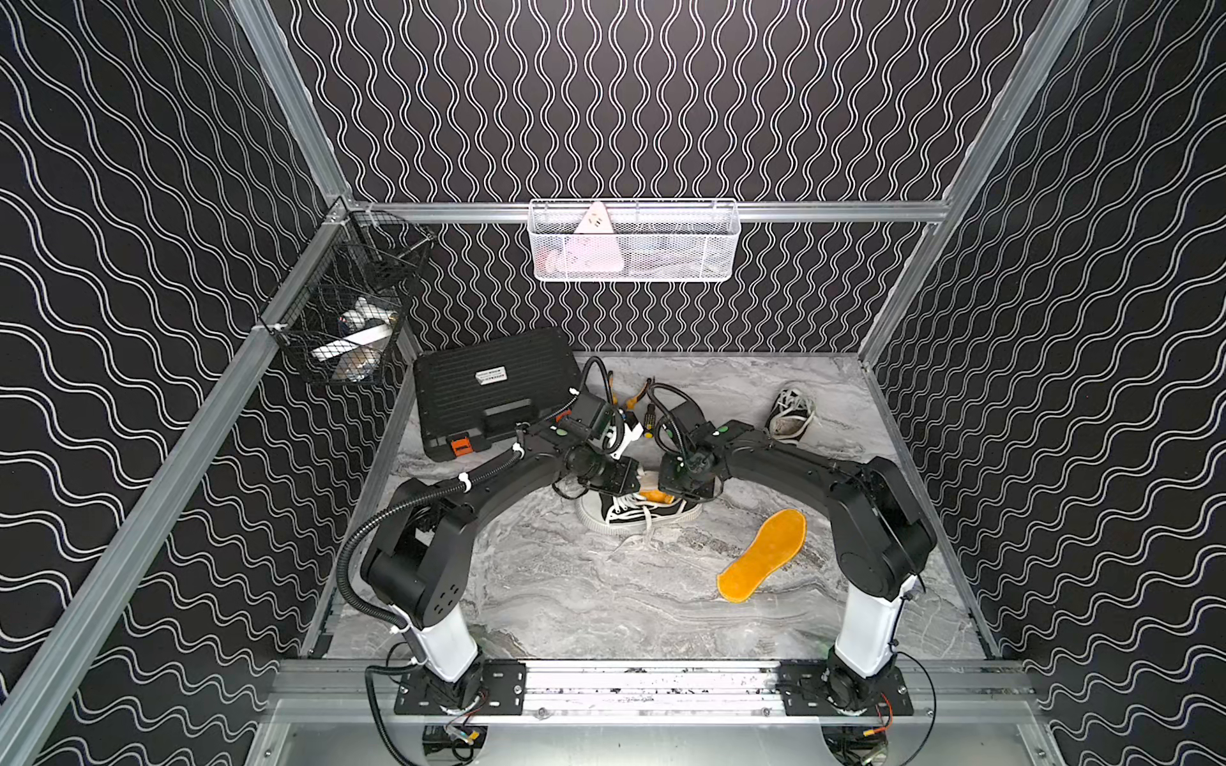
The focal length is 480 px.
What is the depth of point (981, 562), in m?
0.88
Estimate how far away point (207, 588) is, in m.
0.64
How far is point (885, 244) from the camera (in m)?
1.03
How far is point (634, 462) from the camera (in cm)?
78.5
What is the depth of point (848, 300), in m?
1.14
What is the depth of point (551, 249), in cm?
88.3
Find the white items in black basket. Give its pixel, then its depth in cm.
(355, 357), 83.9 cm
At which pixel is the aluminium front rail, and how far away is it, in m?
(313, 694), 0.756 m
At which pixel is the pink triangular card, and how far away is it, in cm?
(583, 255), 89.6 cm
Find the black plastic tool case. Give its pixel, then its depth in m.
(467, 396), 1.057 m
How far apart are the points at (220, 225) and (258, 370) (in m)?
0.20
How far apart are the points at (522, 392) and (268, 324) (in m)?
0.48
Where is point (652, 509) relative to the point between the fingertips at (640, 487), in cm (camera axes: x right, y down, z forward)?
2.4, 4.2, 0.4
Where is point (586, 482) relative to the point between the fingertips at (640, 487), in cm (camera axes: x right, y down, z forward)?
-9.2, -2.5, -10.5
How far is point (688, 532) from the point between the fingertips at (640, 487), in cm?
15.1
